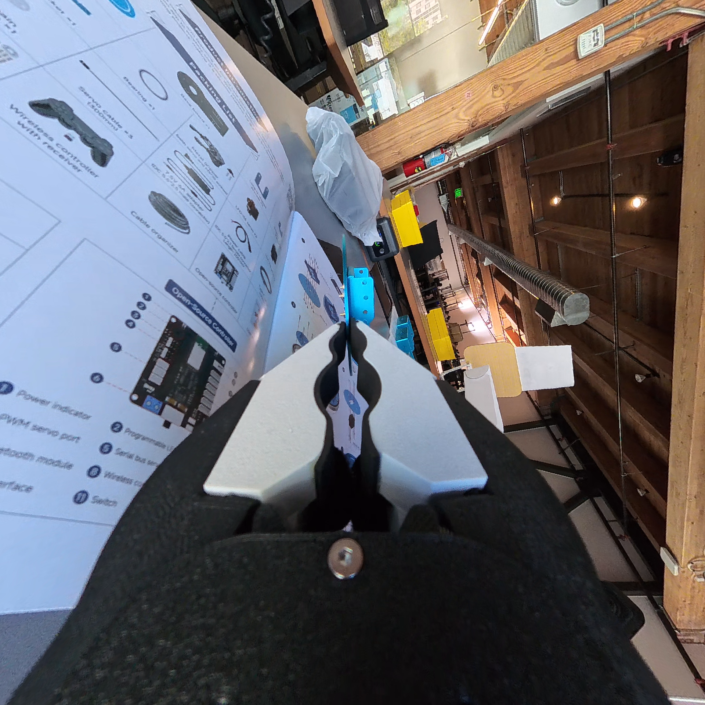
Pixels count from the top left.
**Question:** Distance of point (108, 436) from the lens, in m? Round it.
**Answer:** approximately 0.08 metres

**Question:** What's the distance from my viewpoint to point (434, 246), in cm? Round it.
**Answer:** approximately 238 centimetres

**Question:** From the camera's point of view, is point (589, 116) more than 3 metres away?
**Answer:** yep

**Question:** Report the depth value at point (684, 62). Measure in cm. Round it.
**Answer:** approximately 267 centimetres

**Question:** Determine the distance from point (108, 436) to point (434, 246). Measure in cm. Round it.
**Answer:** approximately 256 centimetres

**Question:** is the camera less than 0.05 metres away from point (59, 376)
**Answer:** nope

